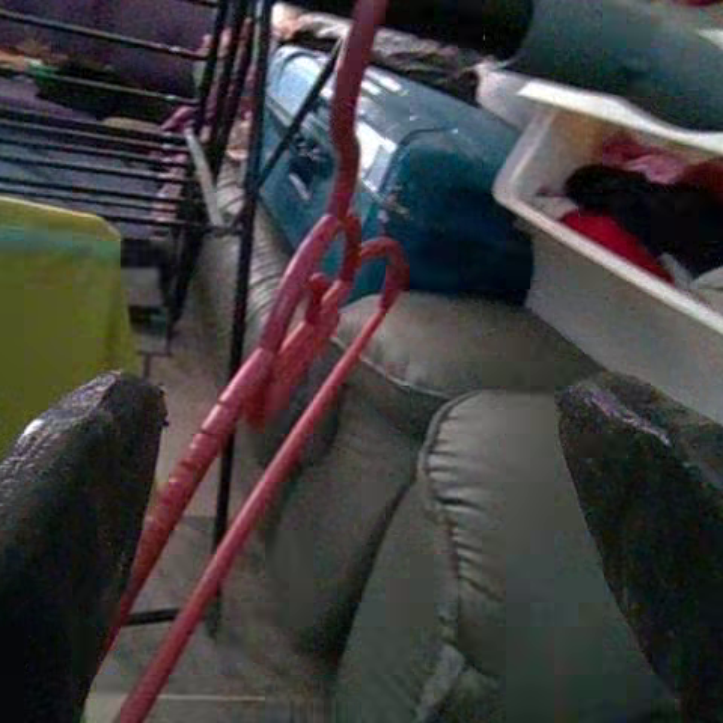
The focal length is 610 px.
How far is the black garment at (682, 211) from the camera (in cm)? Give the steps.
Physical span ≈ 6.2 cm
Opposite edges: (673, 255), (688, 185)
Span in the image = √((688 − 673)² + (255 − 185)²) = 72 px
Depth = focal length × physical span / span in the image = 610 × 6.2 / 72 = 52.5 cm
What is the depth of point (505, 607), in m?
0.386
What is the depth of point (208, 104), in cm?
97.6
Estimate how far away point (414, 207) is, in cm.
64.9
